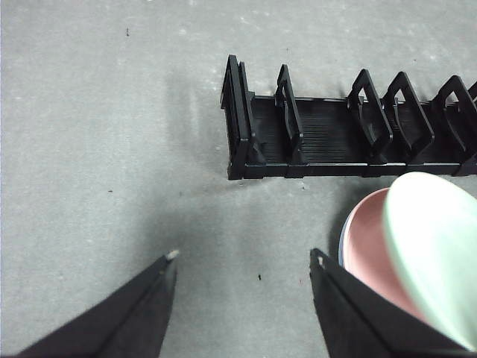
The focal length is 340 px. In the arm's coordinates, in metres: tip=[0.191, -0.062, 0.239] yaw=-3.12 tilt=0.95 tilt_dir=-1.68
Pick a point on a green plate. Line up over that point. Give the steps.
Green plate: pixel (436, 253)
Spot straight below the gripper: (202, 345)
Error right in the picture ≈ 0.203 m
Error up in the picture ≈ 0.069 m
Picture right, in the arm's axes = (cos(yaw), sin(yaw)) = (cos(-3.12), sin(-3.12)) = (-1.000, -0.022)
Picture up, in the arm's axes = (-sin(yaw), cos(yaw)) = (0.022, -1.000)
Move = error right * picture right + error up * picture up = 0.203 * (-1.000, -0.022) + 0.069 * (0.022, -1.000) = (-0.201, -0.073) m
Goal = tip + move = (0.191, -0.062) + (-0.201, -0.073) = (-0.010, -0.135) m
Distance to move = sqrt((-0.201)^2 + (-0.073)^2) = 0.214 m
Lined up before the move (within 0.02 m)? 0.214 >= 0.02, so no
